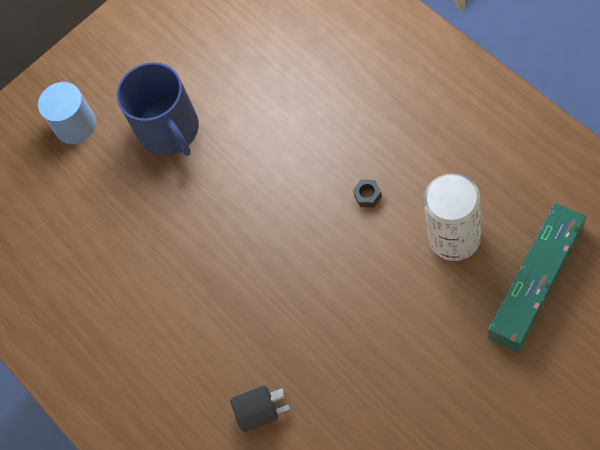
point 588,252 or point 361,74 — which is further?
point 361,74

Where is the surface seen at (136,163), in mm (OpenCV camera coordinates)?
(-223, -84, 1595)

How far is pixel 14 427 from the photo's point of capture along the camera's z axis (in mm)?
2335

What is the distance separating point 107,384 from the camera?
1.471m

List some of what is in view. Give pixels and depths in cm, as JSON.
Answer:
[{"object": "nut", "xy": [364, 187], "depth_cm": 151.9}, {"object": "mug", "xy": [154, 98], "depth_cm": 161.3}]

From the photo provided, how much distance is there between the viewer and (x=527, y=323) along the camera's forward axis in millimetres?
1384

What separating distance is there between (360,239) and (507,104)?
0.886 feet

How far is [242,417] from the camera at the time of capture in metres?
1.386

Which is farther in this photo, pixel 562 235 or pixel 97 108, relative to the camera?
pixel 97 108

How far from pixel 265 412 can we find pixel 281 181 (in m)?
0.326

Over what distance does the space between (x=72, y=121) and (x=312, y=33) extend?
1.164 ft

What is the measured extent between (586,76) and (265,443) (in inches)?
53.73

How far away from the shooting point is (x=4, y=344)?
151.4cm

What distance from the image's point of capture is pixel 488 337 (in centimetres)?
141.3

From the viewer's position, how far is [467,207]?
1.363 m

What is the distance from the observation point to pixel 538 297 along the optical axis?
4.577 feet

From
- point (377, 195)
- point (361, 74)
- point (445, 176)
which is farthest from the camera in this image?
point (361, 74)

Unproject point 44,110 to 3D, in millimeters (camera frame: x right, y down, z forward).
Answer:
(-344, -155, 1573)
